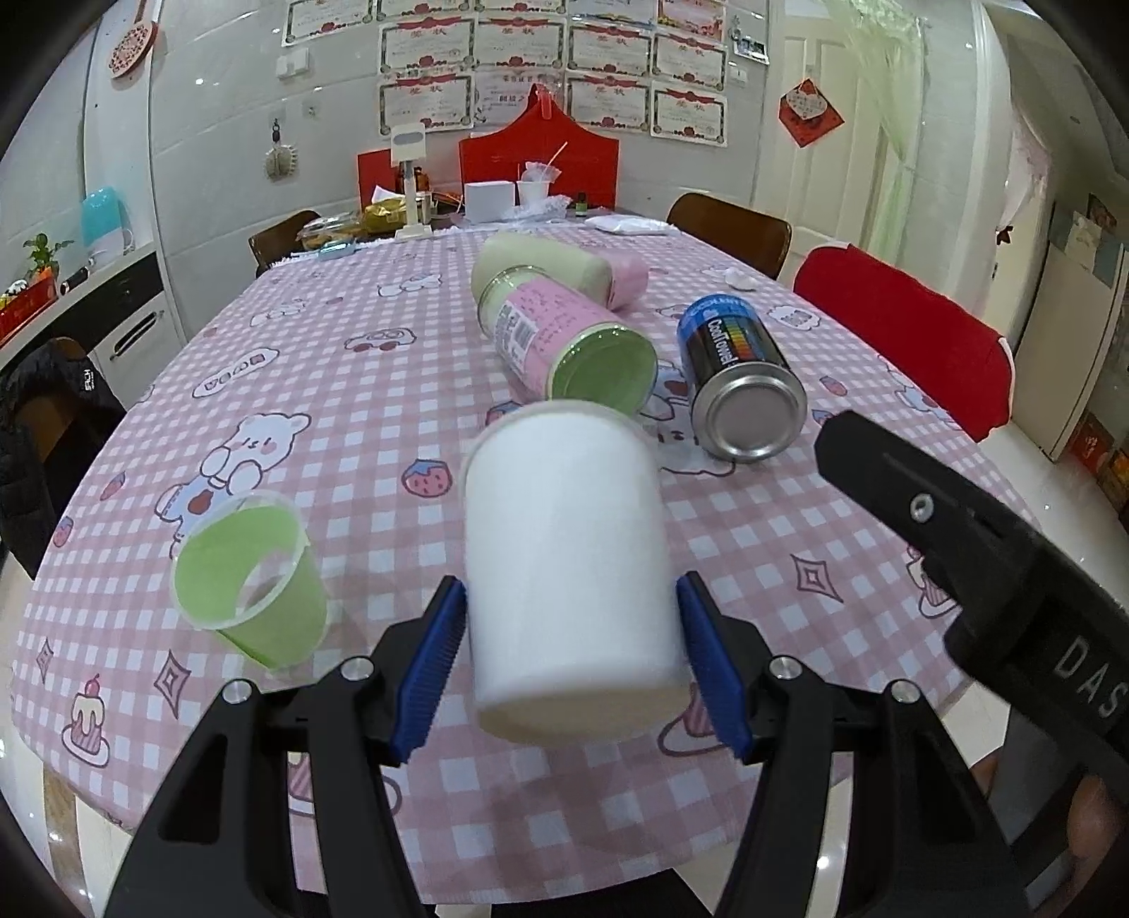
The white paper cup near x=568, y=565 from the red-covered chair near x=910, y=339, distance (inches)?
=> 26.9 inches
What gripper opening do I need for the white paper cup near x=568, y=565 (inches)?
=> 2.2 inches
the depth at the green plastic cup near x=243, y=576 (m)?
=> 0.150 meters
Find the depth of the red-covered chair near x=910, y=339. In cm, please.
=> 48.5 centimeters
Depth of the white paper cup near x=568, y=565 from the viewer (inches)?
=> 3.9 inches
